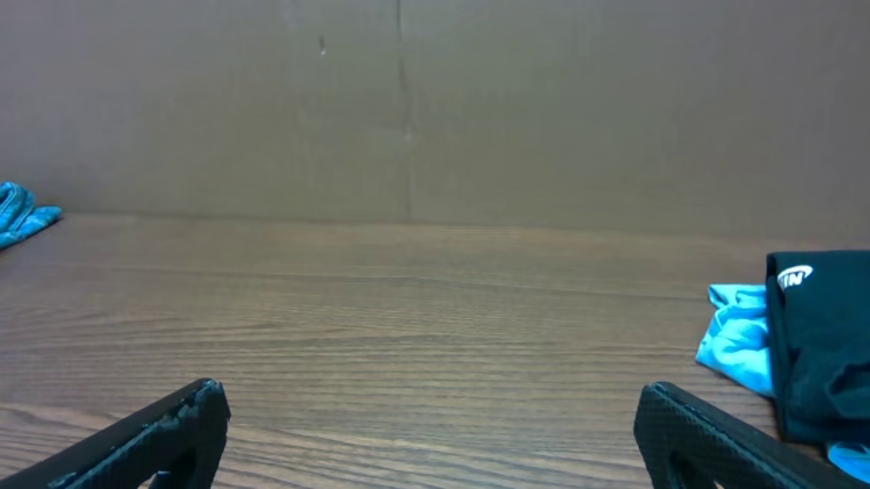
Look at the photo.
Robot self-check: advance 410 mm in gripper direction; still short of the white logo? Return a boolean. false
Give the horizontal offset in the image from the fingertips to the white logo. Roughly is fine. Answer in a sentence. I need to move sideways to line up with the white logo, and the move is 290 mm right.
